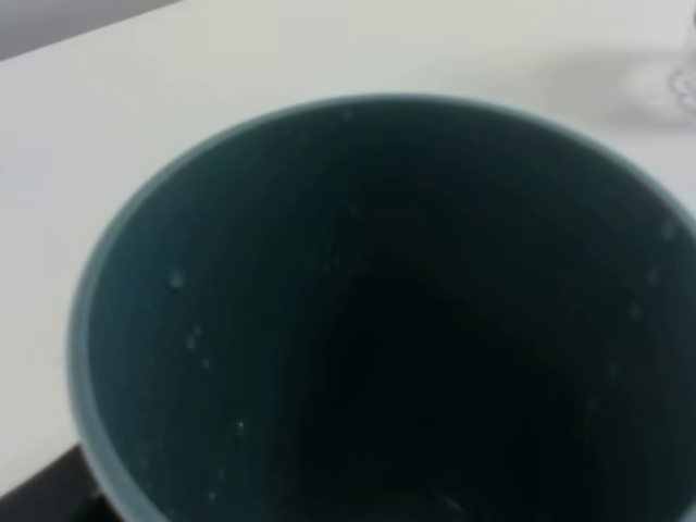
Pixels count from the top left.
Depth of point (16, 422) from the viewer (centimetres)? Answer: About 18.8 cm
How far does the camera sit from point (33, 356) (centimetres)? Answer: About 20.4 cm
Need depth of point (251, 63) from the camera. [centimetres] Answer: About 31.4 cm
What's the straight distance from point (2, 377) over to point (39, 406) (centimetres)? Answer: About 1.8 cm
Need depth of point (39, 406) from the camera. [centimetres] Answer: About 19.1 cm
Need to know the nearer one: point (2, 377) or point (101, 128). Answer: Point (2, 377)
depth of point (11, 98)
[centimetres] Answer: About 30.4 cm
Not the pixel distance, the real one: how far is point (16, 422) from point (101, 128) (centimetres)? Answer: About 14.0 cm
